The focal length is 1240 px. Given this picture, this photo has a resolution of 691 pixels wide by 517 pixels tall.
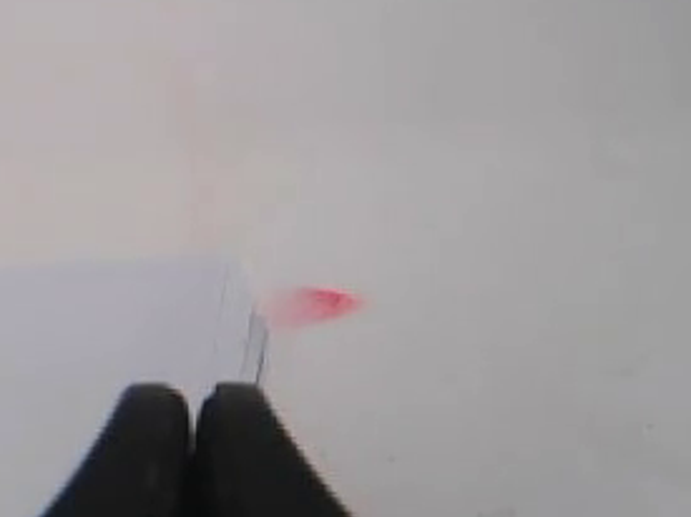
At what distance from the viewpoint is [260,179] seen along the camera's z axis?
0.460 m

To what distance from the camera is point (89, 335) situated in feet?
1.412

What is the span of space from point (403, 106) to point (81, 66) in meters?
0.147

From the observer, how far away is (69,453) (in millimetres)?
403

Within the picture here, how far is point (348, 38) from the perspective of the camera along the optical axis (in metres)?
0.497

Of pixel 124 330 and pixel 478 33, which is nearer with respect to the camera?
pixel 124 330

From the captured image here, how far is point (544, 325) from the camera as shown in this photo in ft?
1.309

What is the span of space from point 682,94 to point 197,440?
37.1 centimetres

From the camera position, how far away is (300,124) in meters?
0.474

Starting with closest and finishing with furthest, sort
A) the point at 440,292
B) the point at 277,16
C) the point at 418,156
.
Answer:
the point at 440,292
the point at 418,156
the point at 277,16

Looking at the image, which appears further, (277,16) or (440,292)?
(277,16)

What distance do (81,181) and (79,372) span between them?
91 millimetres

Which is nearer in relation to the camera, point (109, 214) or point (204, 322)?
point (204, 322)

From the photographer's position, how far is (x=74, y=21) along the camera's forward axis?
54.3 centimetres

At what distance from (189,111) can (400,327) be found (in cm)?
14.0

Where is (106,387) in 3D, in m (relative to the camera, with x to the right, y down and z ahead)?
(-0.081, 0.044, 0.416)

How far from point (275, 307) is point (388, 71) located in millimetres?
113

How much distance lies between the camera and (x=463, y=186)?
0.439m

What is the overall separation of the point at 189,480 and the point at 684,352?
0.307m

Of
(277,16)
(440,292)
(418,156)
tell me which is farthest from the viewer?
(277,16)

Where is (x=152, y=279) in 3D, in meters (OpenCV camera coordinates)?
(-0.069, 0.008, 0.440)

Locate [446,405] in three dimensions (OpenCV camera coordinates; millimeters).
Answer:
(30, 45, 388)

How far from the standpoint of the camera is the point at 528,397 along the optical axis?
38.5cm
